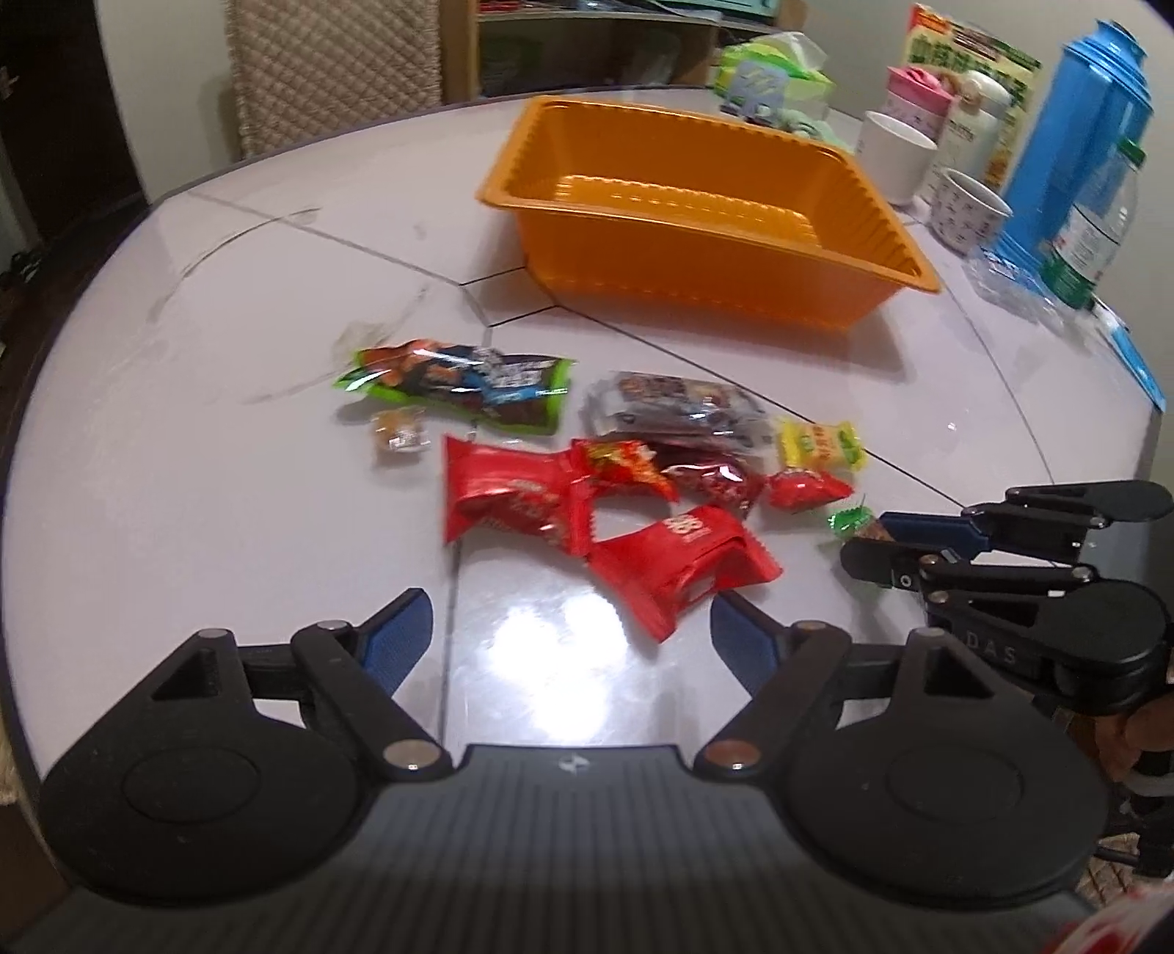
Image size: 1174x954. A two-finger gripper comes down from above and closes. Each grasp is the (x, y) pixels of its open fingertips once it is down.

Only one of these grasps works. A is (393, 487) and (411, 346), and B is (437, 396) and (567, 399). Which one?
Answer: A

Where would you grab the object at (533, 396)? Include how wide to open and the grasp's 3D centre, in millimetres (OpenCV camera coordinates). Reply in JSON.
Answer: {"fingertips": [[451, 443], [459, 342]], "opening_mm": 68, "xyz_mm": [-59, -37, 265]}

